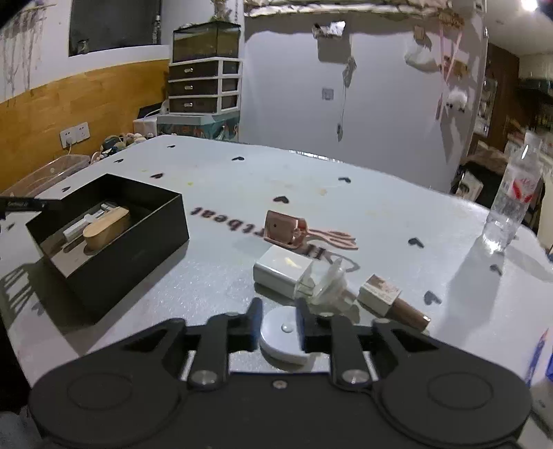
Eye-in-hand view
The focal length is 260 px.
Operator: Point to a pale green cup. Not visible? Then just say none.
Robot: none
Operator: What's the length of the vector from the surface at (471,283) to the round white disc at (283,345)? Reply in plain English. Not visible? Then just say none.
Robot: Best guess: 278mm.
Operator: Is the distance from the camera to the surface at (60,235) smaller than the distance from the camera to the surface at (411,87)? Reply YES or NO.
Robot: YES
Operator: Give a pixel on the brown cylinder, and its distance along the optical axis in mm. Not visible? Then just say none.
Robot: (409,313), 231mm
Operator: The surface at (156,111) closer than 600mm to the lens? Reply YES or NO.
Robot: NO
